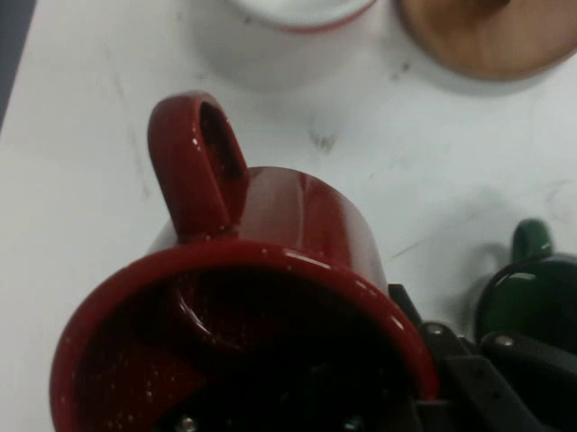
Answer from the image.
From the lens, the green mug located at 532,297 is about 0.381 m away.
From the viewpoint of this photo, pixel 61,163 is 0.451 m away.
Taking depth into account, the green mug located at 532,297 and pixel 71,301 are 0.345 m apart.
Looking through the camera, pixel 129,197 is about 0.442 m away.
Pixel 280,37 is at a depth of 0.450 m.
